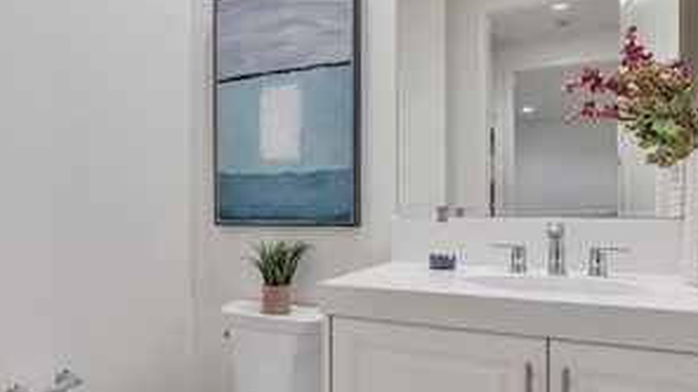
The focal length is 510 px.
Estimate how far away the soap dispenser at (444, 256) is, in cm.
153.7
